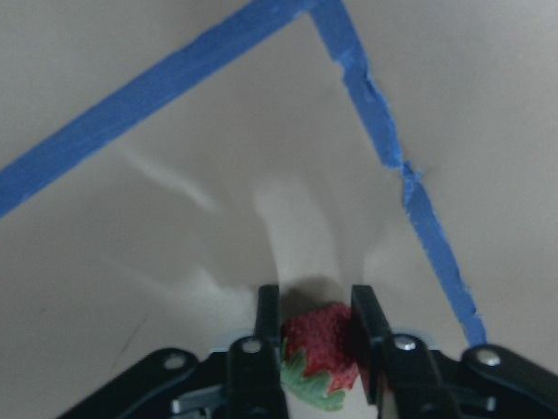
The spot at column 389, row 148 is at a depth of 14.1 cm.
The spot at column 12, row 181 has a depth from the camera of 11.5 cm.
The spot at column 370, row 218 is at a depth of 15.0 cm.
